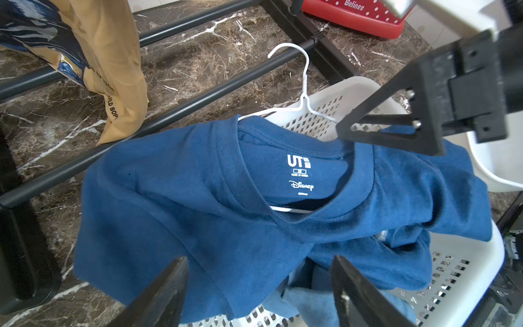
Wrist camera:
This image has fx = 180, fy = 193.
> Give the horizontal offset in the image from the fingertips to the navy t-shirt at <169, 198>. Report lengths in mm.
The off-center distance of the navy t-shirt at <169, 198> from the gripper centerline is 76 mm left.
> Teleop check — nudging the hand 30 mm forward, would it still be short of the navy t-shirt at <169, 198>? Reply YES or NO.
YES
